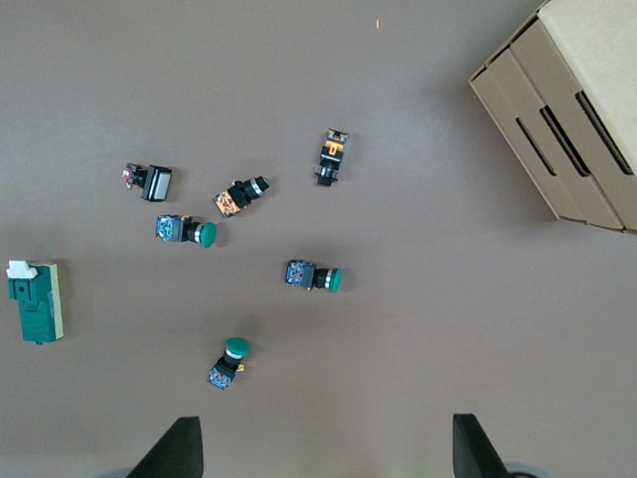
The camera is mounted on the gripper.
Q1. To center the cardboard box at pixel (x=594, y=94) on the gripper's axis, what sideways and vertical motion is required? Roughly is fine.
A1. right 8 inches, up 7 inches

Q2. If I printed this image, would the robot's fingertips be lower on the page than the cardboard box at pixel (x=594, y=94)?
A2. yes

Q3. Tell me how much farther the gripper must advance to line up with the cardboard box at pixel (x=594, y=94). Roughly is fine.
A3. 9 inches

